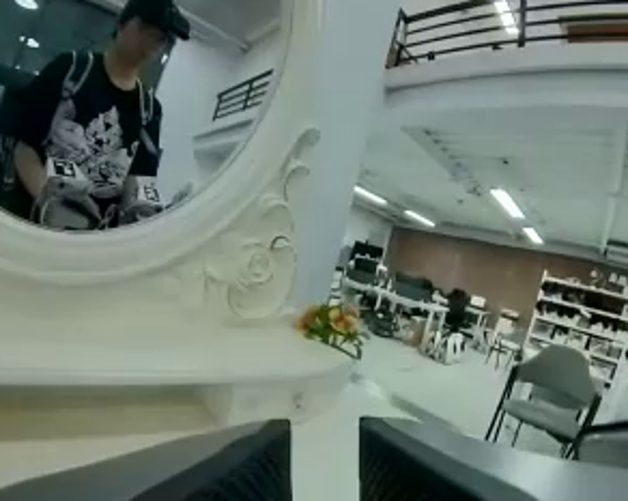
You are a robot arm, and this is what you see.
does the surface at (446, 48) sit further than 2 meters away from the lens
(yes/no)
yes
